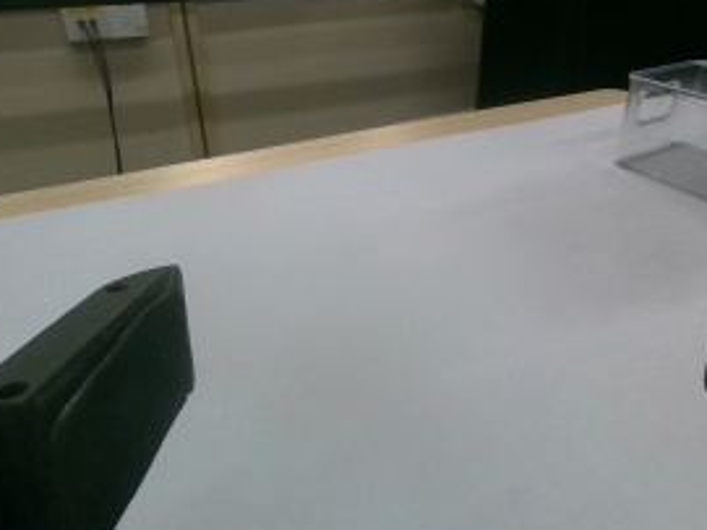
Find the depth of the surface at (374, 442). Roughly is fine. Say it as you would aloud.
twenty-two centimetres
Please tell me the depth of the surface at (50, 311) as seen from the camera. Roughly is fine. Say it as you would aloud.
thirty centimetres
Who is nearer to the camera, the surface at (421, 403) or the surface at (152, 382)?
the surface at (152, 382)
what depth is the surface at (499, 372) at
Roughly is fine. Say it as you would aloud.
twenty-five centimetres
From the camera's point of view, which is nearer: the surface at (337, 416) or the surface at (567, 19)?
the surface at (337, 416)
